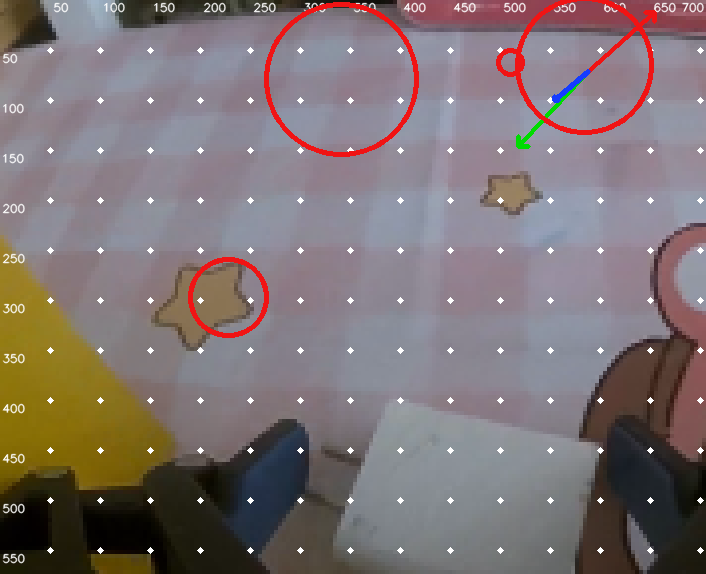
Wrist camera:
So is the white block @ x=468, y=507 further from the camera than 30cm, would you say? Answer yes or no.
no

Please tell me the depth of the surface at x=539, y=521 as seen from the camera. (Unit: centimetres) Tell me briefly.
12.0cm from the camera.

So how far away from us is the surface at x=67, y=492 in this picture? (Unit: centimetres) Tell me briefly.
Roughly 8.9cm.

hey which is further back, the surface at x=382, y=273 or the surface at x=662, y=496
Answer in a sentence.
It's the surface at x=382, y=273.

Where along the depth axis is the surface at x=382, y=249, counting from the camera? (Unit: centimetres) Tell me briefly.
Somewhere near 21.4cm.

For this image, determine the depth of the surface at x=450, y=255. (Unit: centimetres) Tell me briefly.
20.7cm, roughly.

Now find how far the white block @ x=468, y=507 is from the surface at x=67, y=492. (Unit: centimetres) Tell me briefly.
Just about 7.6cm.

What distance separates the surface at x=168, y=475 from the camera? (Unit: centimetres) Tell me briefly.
9.8cm from the camera.

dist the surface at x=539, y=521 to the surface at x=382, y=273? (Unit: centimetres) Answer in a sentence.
My estimate is 10.6cm.

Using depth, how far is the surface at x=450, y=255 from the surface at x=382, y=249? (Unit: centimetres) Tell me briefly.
~2.3cm

